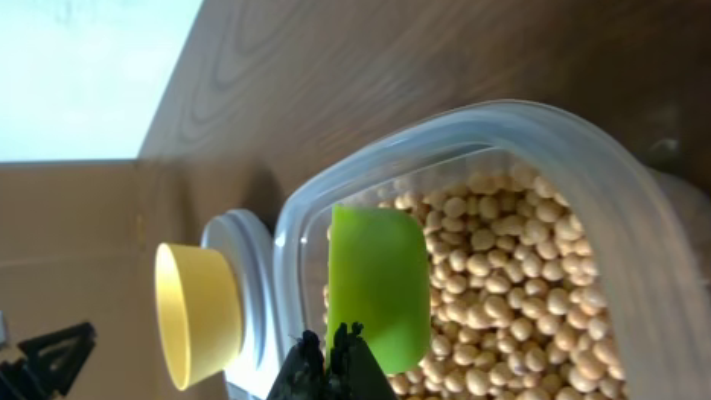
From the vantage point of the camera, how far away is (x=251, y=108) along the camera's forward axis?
0.439m

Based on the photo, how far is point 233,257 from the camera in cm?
38.6

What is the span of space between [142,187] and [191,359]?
0.810 meters

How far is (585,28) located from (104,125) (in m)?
0.925

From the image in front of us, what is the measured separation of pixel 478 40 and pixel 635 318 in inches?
5.76

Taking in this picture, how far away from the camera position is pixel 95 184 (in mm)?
1095

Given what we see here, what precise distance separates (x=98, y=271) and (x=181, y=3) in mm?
741

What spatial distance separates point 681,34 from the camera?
0.469ft

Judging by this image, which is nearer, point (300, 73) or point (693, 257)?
point (693, 257)

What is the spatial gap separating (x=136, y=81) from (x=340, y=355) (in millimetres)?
764

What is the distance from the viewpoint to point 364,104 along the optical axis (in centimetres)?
28.1

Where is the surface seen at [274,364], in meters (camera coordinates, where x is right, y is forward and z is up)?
(-0.061, 0.368, -0.124)

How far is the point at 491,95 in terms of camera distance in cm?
20.2

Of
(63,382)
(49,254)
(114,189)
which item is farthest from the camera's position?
(114,189)

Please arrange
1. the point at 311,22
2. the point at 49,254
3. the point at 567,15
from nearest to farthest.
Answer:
the point at 567,15, the point at 311,22, the point at 49,254

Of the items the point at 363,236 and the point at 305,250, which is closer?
the point at 363,236

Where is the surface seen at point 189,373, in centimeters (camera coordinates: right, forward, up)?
(-12.2, 35.2, -12.8)

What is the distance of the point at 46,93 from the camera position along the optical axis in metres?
0.726

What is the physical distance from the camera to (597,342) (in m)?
0.120

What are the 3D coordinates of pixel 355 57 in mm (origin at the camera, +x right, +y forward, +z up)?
(-1, 288, 83)

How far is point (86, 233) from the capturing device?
42.02 inches

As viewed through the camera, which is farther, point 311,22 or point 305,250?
point 311,22

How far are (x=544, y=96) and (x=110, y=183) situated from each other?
1129 millimetres
